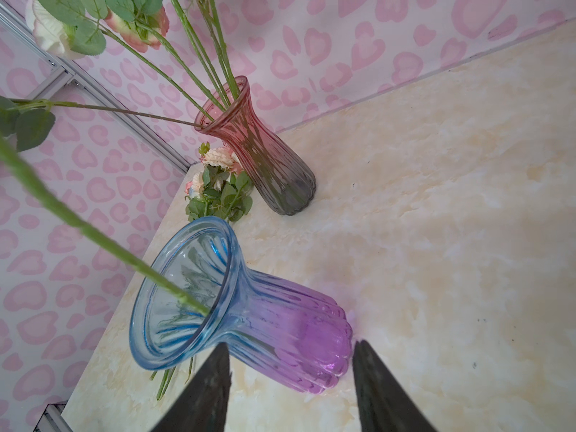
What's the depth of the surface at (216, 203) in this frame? 22 inches
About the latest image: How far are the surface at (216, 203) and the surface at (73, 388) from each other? 24 inches
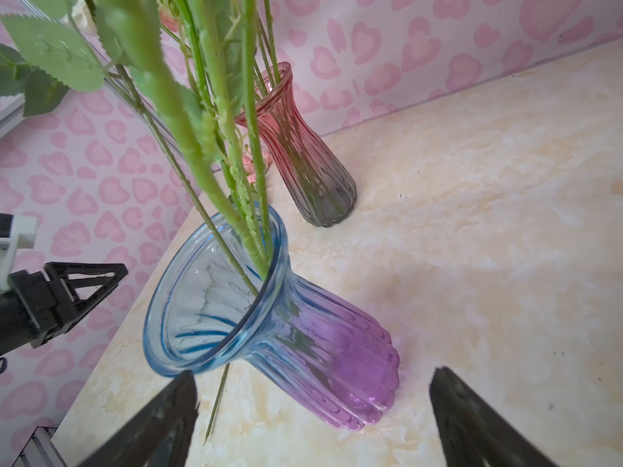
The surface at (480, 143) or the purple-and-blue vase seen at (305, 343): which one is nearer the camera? The purple-and-blue vase seen at (305, 343)
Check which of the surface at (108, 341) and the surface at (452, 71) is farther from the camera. The surface at (108, 341)
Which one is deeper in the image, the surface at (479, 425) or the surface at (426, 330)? The surface at (426, 330)
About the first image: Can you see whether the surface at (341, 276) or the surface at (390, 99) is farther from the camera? The surface at (390, 99)
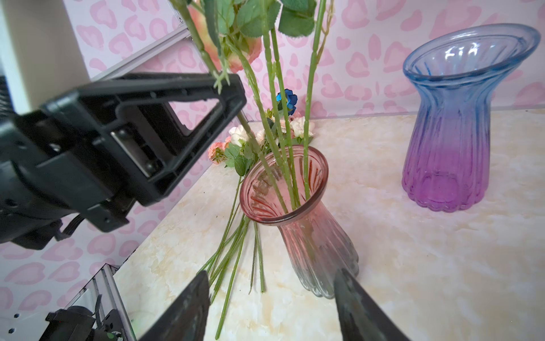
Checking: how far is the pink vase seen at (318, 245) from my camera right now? 9 inches
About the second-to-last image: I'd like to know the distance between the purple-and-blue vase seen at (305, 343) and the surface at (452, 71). 21 inches
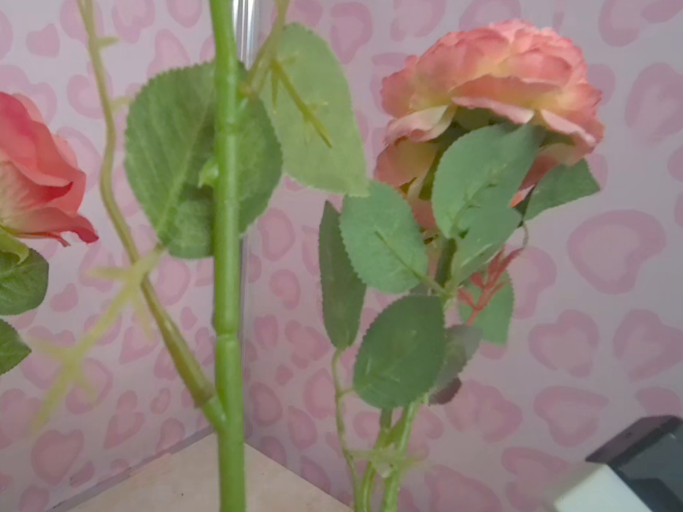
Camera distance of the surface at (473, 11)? 22 inches
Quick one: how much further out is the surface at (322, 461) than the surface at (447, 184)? 22 inches
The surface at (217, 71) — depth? 4 inches
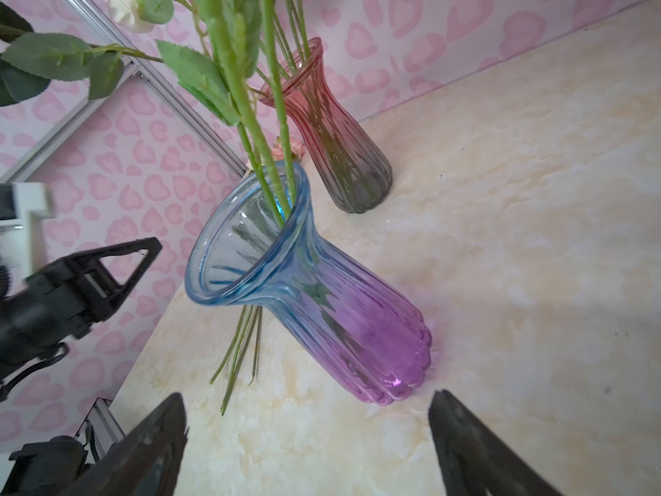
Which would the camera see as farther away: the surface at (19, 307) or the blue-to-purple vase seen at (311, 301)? The surface at (19, 307)
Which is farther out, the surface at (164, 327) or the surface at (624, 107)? The surface at (164, 327)
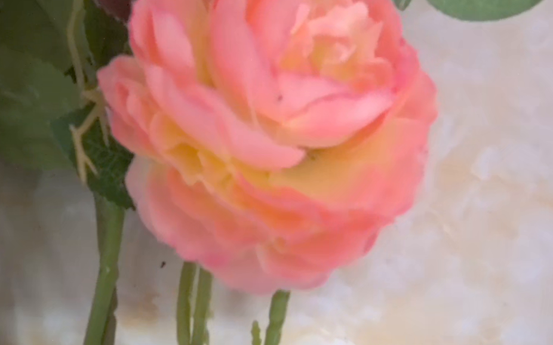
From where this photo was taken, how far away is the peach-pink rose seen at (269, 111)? 3 inches
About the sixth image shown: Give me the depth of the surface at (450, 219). 6 inches
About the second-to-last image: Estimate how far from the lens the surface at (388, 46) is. 21 inches
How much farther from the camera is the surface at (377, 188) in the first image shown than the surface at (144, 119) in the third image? 11 inches
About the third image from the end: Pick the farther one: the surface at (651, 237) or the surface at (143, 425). The surface at (143, 425)
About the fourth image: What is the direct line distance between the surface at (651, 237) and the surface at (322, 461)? 19 inches
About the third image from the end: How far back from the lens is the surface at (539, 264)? 22 inches
